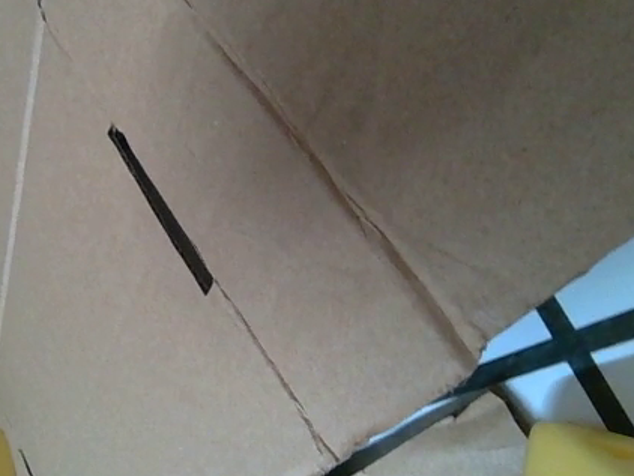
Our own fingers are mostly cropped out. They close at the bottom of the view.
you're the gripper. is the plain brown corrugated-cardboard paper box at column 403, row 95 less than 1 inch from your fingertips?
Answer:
nope
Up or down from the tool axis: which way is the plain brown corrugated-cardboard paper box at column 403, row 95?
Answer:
up
